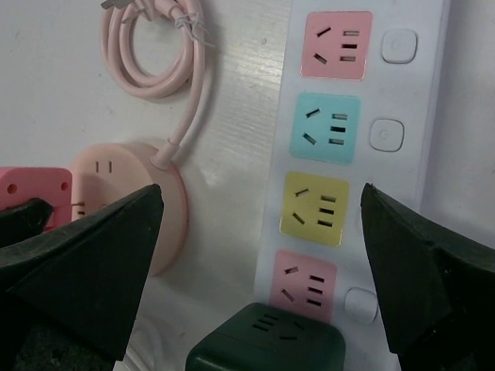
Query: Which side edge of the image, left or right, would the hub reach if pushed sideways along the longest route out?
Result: Right
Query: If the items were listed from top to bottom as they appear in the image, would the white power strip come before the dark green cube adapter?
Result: Yes
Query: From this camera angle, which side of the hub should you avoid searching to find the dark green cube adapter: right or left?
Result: Left
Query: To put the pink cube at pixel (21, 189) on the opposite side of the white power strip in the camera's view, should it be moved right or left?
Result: Right
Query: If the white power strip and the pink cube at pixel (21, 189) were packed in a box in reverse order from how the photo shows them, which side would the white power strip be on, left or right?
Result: Left
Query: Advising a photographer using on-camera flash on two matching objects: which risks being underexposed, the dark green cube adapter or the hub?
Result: The hub
